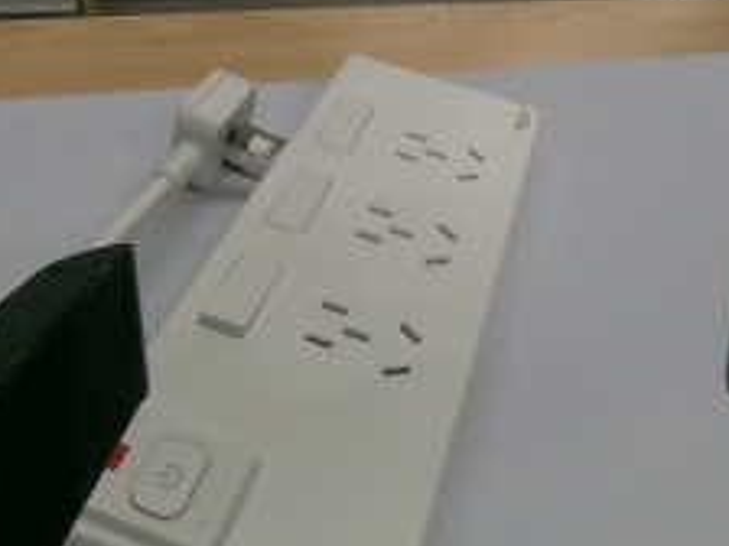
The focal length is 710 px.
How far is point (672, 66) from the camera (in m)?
0.375
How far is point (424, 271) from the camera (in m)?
0.224
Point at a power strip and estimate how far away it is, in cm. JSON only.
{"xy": [258, 511], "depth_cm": 16.6}
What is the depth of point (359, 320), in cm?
20.7
